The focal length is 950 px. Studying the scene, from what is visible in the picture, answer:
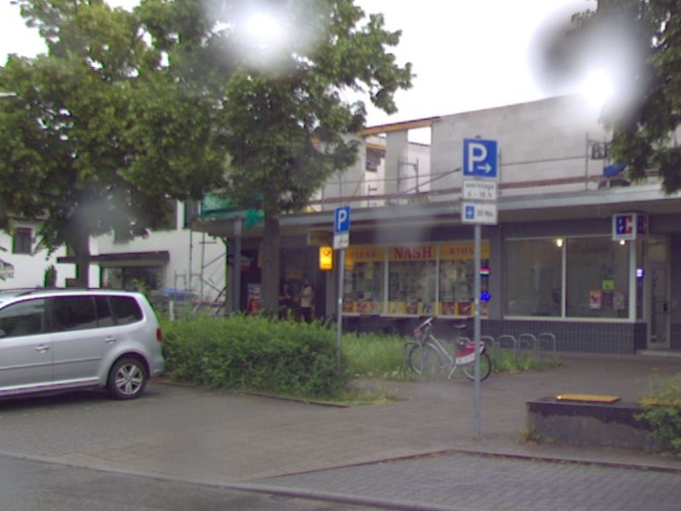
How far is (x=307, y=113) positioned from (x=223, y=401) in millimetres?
7660

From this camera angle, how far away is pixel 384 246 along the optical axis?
28.5 metres

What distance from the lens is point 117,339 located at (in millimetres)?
14516

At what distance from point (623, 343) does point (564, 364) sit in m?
2.71

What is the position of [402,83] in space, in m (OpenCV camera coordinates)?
(1.44, -3.74, 21.43)

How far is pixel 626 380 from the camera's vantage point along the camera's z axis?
16.5 metres

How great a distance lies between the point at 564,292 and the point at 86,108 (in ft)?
44.2

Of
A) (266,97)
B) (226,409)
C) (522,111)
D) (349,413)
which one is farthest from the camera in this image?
(522,111)

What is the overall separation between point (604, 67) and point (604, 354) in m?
10.1

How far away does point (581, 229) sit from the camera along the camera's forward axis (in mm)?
23292

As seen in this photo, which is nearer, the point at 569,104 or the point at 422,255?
the point at 569,104

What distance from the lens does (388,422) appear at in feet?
37.5

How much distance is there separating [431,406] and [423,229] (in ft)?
47.0

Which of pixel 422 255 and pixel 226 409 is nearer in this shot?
pixel 226 409

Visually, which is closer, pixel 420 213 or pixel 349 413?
pixel 349 413

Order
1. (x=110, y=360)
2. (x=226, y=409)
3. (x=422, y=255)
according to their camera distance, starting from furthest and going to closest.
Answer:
(x=422, y=255)
(x=110, y=360)
(x=226, y=409)

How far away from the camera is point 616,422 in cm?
931

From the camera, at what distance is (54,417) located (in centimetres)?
1296

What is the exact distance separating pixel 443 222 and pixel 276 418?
1383 cm

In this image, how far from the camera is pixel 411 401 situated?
13.7 metres

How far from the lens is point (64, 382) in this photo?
14.0 meters

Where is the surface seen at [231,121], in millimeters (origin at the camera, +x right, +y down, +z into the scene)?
(-2226, -2730, 20474)

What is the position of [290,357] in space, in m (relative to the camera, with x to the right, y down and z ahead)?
(-0.74, 1.55, 14.95)
